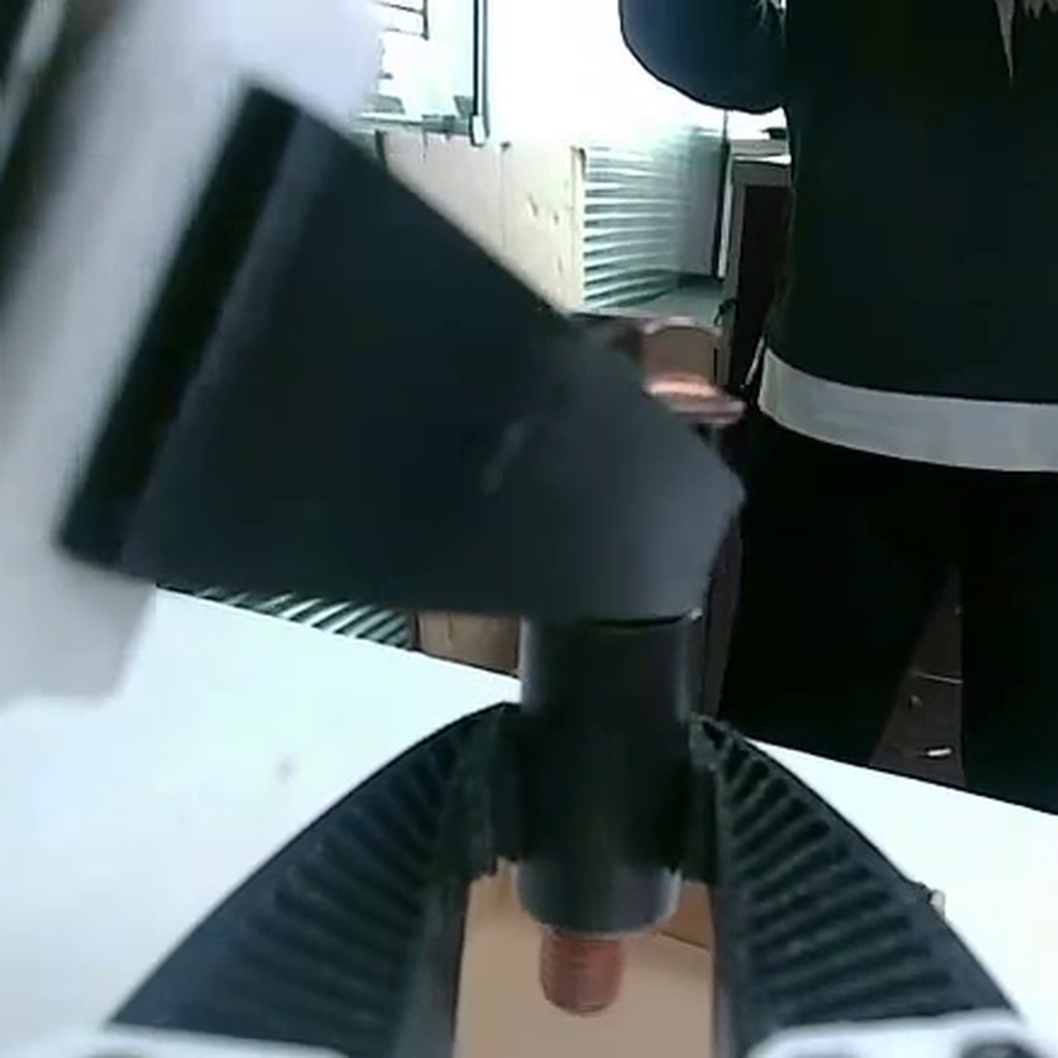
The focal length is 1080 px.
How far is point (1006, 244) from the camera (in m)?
0.62
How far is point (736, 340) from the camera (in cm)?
163.7
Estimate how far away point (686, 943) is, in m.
0.40
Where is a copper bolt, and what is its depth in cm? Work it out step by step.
Location: (578, 967)
Endpoints: (540, 968), (621, 980)
Size in pixels = sqrt((621 - 540)^2 + (980 - 968)^2) = 82 px
Actual size: about 1.1 cm
Depth = focal length * actual size / size in pixels = 1080 * 1.1 / 82 = 14.5 cm
